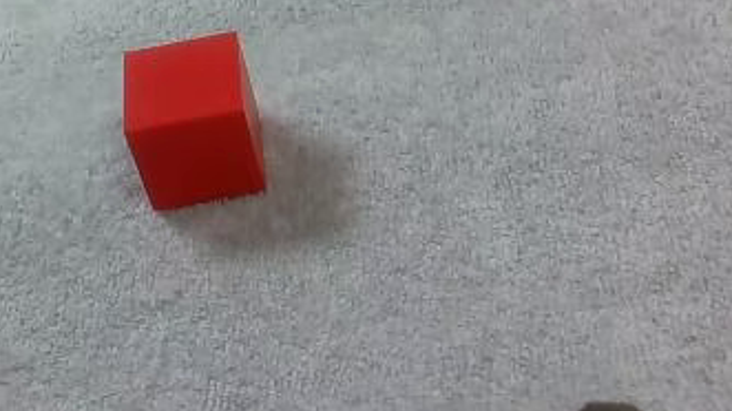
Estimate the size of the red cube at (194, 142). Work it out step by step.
Actual span ≈ 5.3 cm
Endpoints: (175, 42), (206, 201)
Span in pixels = √((206 - 175)² + (201 - 42)²) = 162 px
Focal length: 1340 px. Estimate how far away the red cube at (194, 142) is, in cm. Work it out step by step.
Depth = focal length · actual span / span in pixels = 1340 · 5.3 / 162 = 43.8 cm
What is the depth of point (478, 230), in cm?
41.5
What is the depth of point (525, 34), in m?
0.475
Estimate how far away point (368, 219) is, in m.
0.427
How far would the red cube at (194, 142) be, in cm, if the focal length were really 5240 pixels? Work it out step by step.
Depth = focal length · actual span / span in pixels = 5240 · 5.3 / 162 = 171.4 cm
